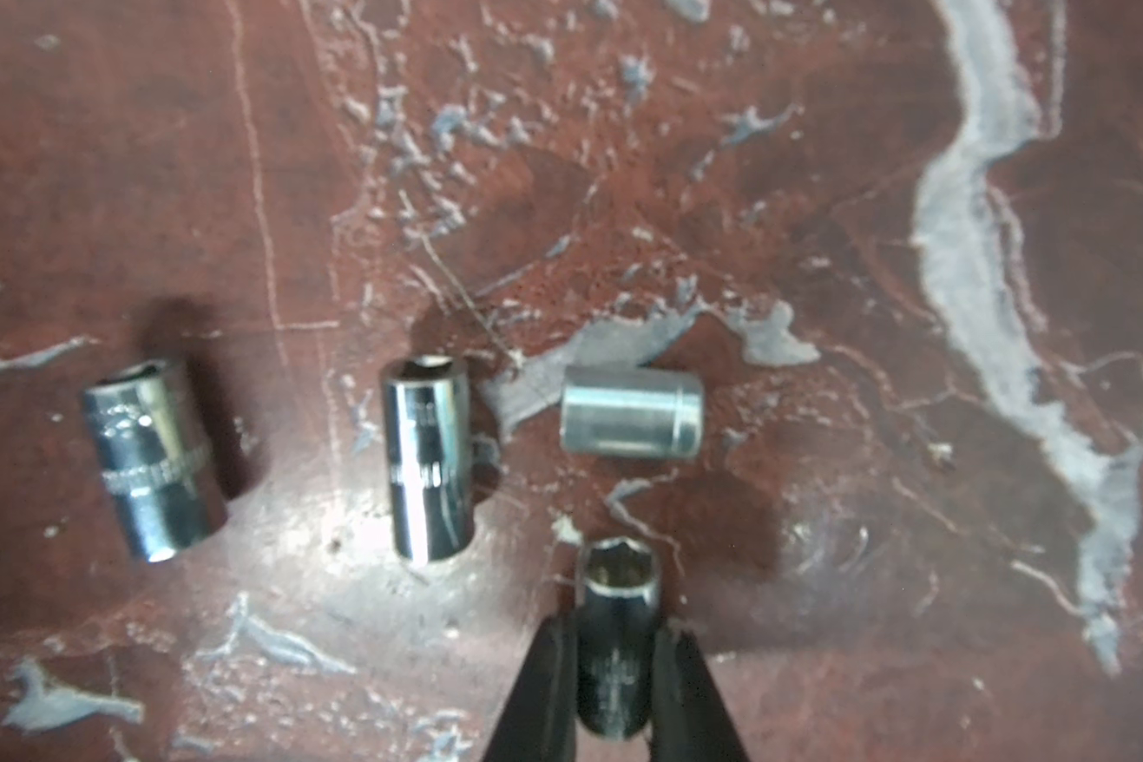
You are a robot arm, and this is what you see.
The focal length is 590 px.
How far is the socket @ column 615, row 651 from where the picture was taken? About 86 mm.
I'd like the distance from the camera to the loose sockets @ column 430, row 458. About 80 mm.
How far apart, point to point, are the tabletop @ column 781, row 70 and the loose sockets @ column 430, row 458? About 68 mm.
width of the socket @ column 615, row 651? About 12 mm.
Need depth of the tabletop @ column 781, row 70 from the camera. About 77 mm.
